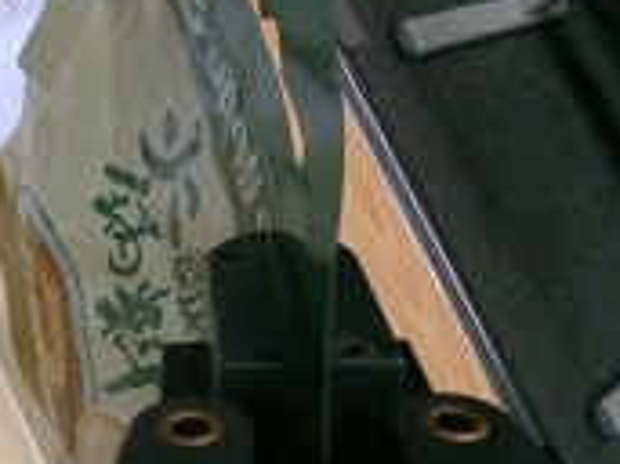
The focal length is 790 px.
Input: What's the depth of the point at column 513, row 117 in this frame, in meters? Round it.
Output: ~1.63 meters
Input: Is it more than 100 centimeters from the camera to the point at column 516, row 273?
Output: yes
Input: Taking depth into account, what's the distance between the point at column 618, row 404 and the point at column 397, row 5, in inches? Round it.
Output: ~33 inches
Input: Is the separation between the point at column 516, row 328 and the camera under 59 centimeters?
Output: no
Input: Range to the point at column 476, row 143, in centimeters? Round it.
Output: ~155 centimeters
